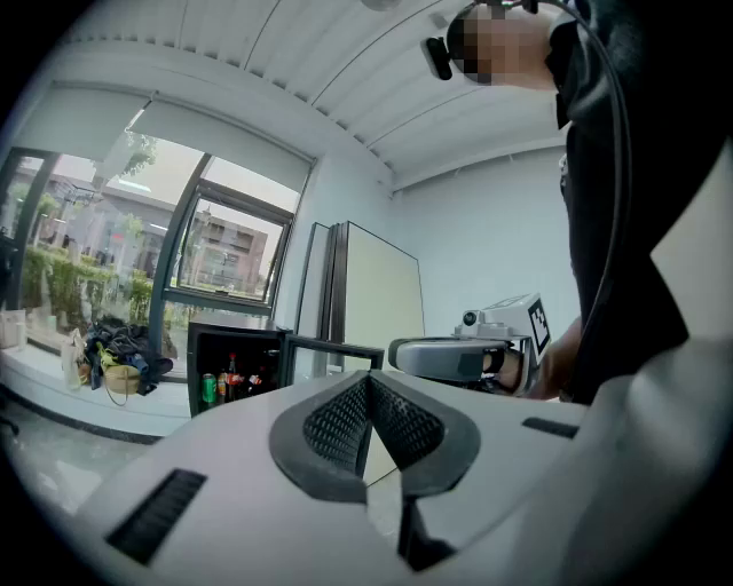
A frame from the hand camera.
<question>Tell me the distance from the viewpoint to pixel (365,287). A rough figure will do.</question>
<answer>About 1.1 m.</answer>
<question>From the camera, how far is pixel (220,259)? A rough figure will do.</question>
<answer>About 1.1 m.</answer>
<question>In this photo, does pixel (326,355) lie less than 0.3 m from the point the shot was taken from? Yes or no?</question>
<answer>No.</answer>
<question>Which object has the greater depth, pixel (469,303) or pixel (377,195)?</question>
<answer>Pixel (377,195).</answer>
